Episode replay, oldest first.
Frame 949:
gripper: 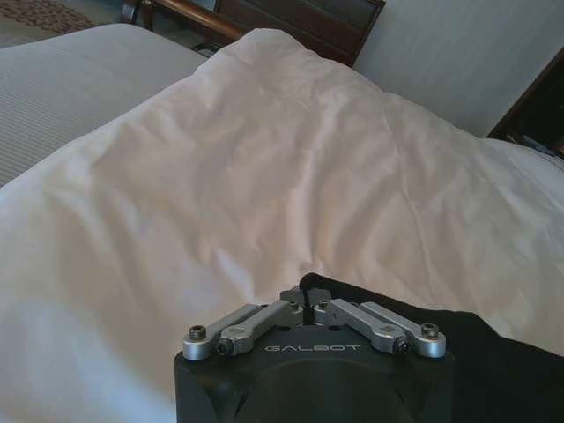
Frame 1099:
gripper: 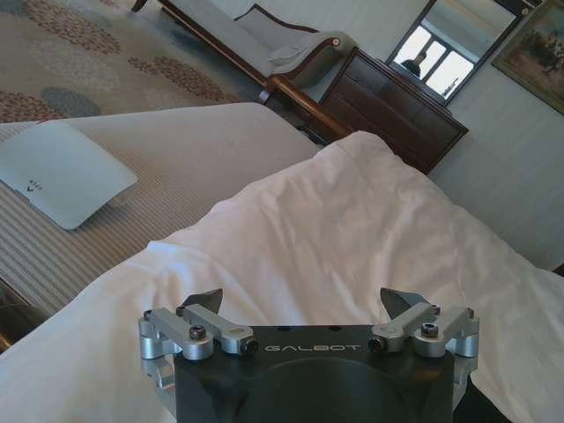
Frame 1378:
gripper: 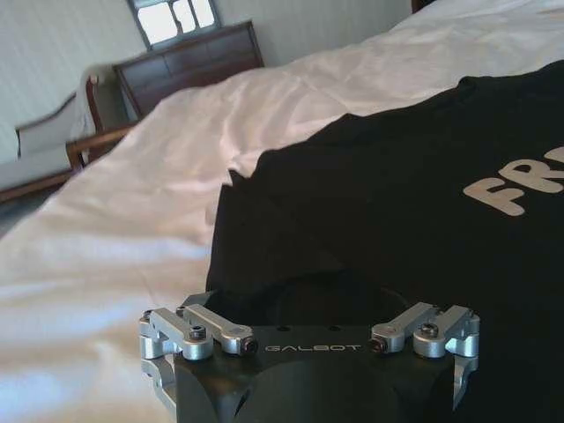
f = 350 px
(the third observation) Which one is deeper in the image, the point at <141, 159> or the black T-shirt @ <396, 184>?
the point at <141, 159>

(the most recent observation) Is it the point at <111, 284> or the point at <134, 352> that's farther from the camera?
the point at <111, 284>

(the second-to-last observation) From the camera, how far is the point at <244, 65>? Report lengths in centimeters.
around 288.0 centimetres

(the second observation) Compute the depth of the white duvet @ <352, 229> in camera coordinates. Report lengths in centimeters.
around 71.0 centimetres

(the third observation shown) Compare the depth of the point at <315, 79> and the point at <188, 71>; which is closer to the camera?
the point at <315, 79>

